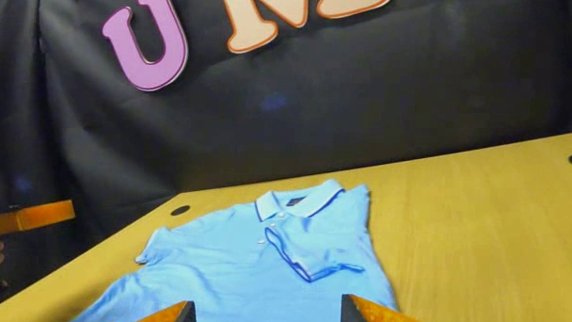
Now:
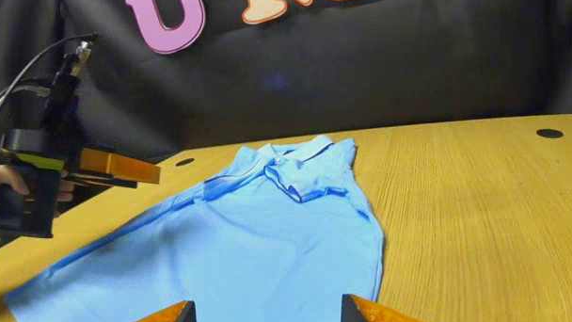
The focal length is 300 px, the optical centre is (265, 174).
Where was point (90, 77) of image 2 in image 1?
[77, 119]
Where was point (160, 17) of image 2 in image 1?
[140, 50]
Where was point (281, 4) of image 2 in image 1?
[271, 27]
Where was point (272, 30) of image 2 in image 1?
[263, 58]
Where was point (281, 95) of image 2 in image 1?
[280, 131]
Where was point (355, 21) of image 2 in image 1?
[356, 41]
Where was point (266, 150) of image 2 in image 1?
[267, 199]
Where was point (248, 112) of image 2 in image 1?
[246, 152]
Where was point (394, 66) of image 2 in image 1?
[406, 91]
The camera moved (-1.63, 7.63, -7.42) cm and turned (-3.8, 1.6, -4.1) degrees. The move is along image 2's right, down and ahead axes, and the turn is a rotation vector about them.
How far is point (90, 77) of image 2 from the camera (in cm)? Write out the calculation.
In image 1: (77, 119)
Lens distortion: too large to triangulate
Depth by eye ≈ 89.9 cm
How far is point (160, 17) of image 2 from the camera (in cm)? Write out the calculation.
In image 1: (140, 50)
Lens distortion: too large to triangulate
Depth by eye ≈ 72.6 cm
